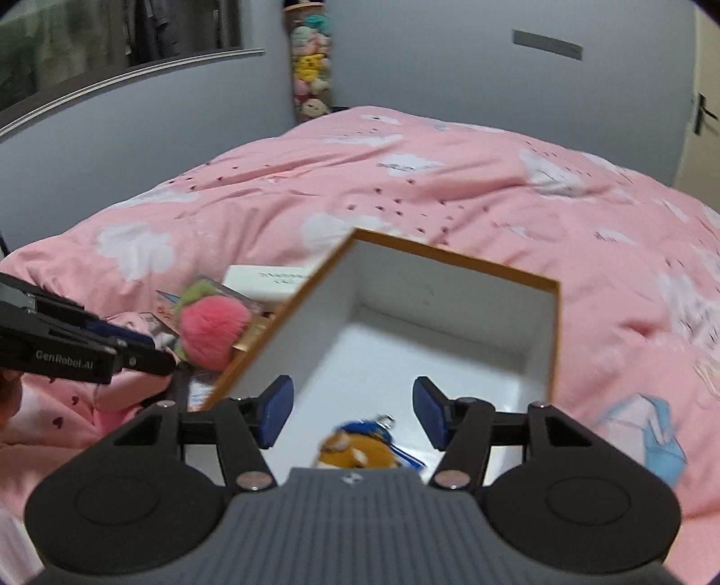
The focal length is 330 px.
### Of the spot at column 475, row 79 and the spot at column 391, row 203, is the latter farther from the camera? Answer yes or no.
no

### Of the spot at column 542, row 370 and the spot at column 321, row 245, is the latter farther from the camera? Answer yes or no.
yes

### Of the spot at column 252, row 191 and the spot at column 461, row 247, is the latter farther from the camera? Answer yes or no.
no

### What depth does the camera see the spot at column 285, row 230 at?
478 millimeters

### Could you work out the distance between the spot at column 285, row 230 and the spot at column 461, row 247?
254 millimeters

